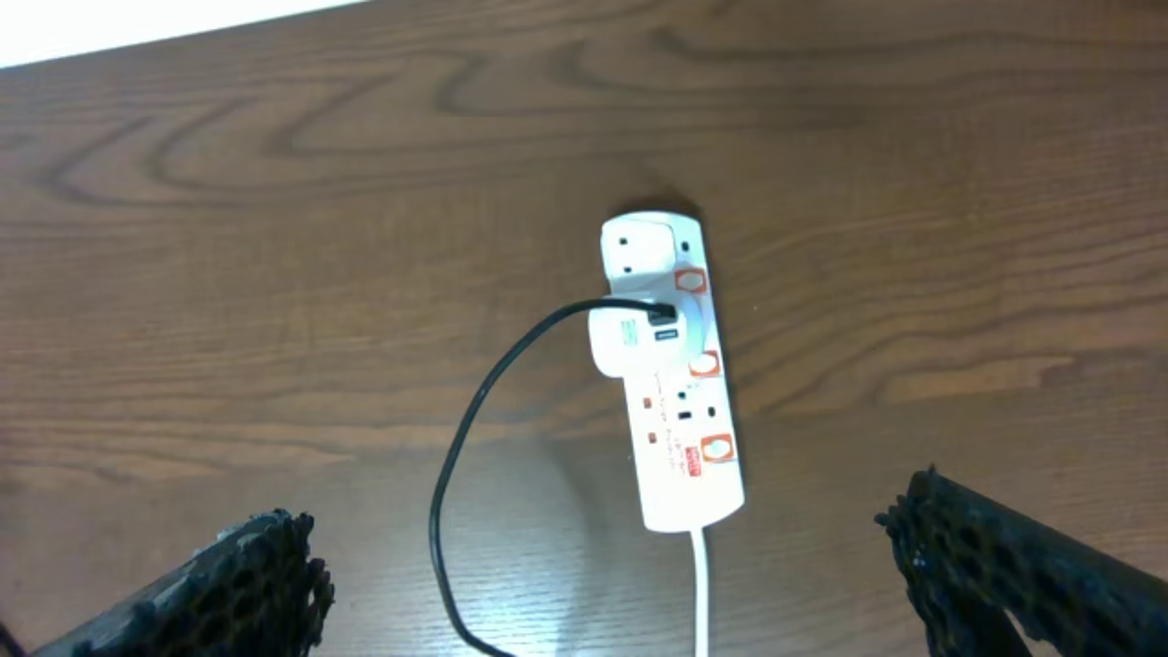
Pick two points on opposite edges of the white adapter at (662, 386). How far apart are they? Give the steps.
Actual span ≈ 20.6 cm
Edges: (633, 212), (687, 529)
Span in pixels = √((687 − 633)² + (529 − 212)²) = 322 px
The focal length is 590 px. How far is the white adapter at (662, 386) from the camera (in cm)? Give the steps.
Depth = focal length × actual span ÷ span in pixels = 590 × 20.6 ÷ 322 = 37.7 cm
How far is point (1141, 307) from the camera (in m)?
0.381
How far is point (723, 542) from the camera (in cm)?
39.4
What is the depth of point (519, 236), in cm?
43.0
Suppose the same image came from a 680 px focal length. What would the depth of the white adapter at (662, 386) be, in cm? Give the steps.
Depth = focal length × actual span ÷ span in pixels = 680 × 20.6 ÷ 322 = 43.5 cm
